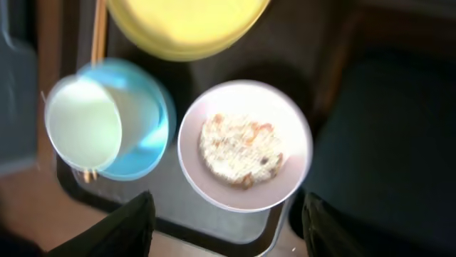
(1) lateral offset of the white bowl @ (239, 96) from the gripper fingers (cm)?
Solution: right by 1.2 cm
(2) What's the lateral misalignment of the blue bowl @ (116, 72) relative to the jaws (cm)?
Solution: left by 10.7 cm
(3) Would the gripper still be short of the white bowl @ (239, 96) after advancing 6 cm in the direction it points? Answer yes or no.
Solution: yes
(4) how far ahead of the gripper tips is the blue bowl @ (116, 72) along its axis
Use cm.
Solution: 15.2 cm
